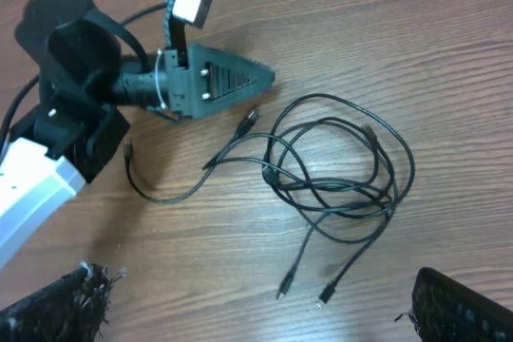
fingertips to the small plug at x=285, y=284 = 35.3cm
